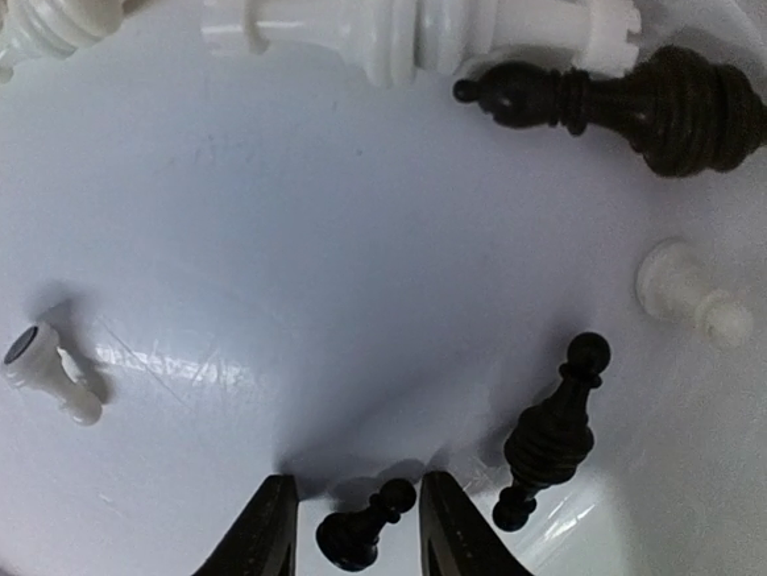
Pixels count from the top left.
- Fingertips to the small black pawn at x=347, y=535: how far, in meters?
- 0.010m.
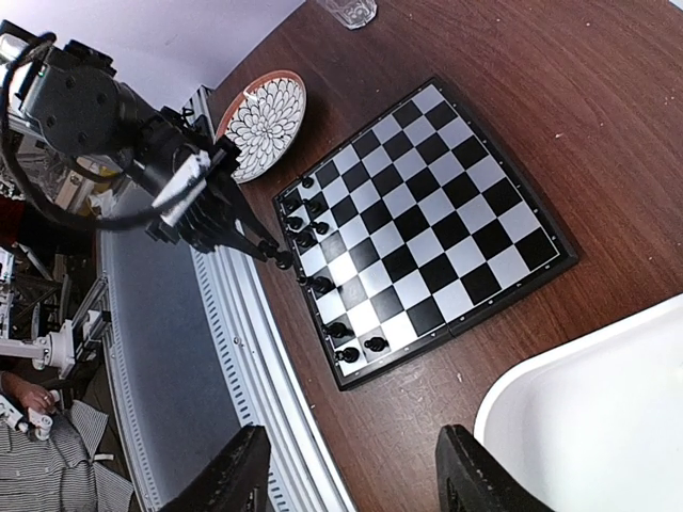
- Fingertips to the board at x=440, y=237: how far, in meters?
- 0.292m.
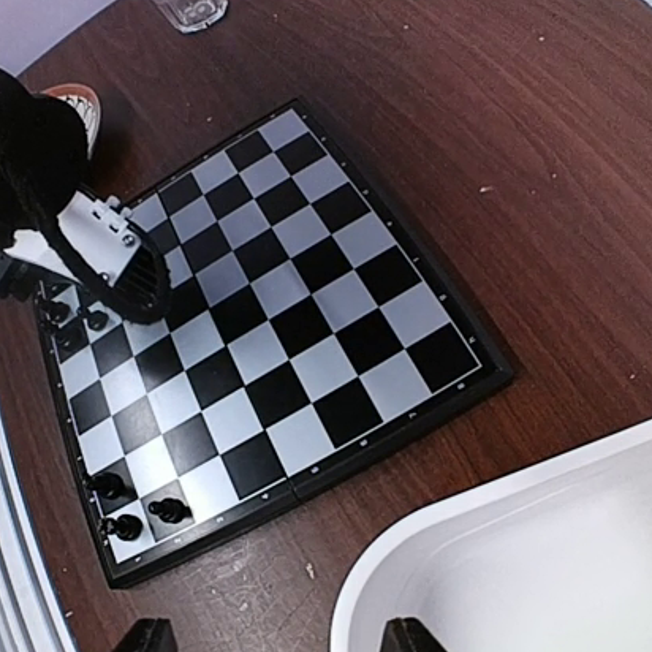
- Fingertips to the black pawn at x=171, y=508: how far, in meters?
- 0.238m.
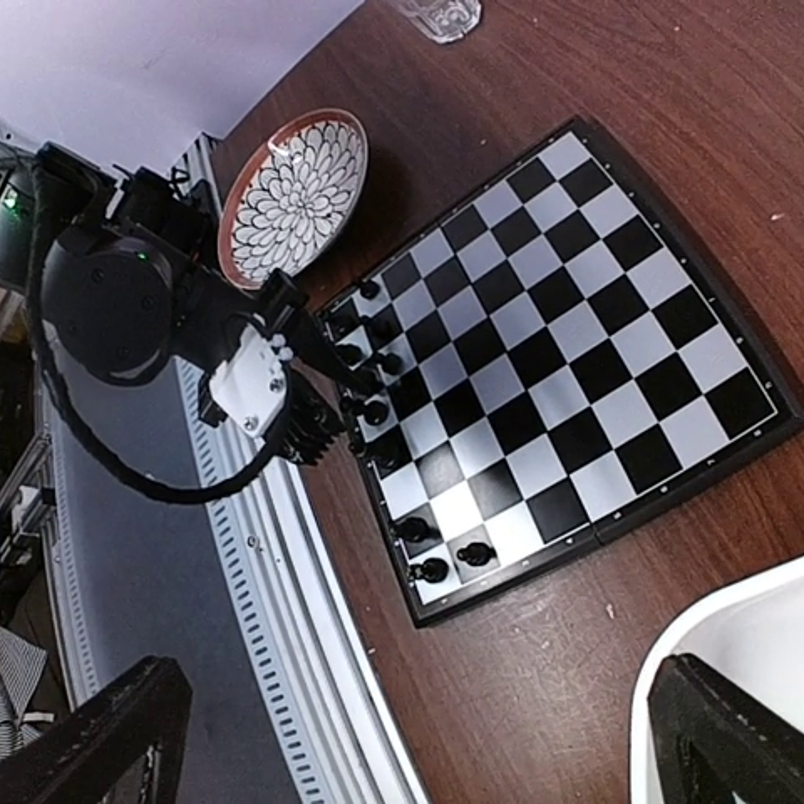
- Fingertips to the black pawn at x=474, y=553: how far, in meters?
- 0.264m.
